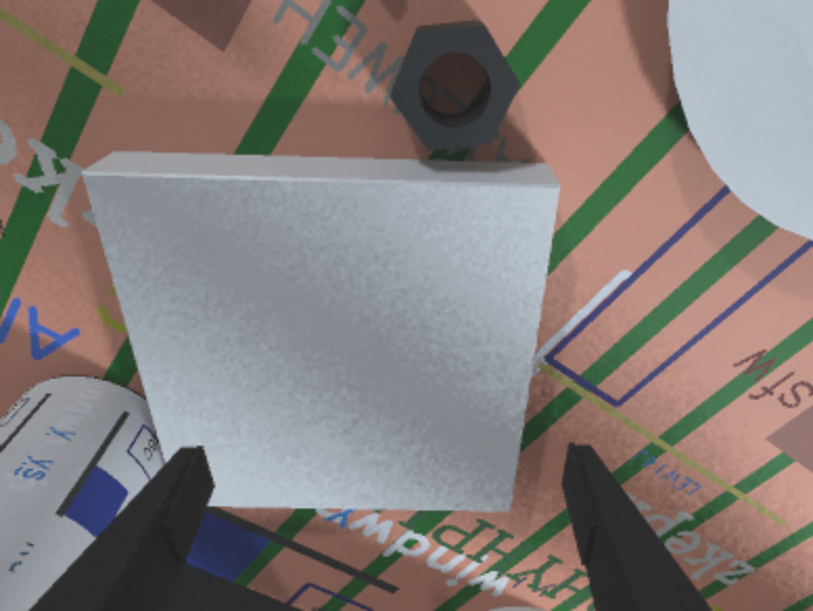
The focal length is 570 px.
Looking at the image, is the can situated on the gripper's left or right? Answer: left
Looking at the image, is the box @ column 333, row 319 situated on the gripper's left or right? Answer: left
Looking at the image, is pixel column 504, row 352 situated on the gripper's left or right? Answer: right
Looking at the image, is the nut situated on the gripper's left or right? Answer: right
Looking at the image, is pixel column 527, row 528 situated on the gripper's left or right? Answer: right
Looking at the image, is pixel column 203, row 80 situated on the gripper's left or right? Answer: left
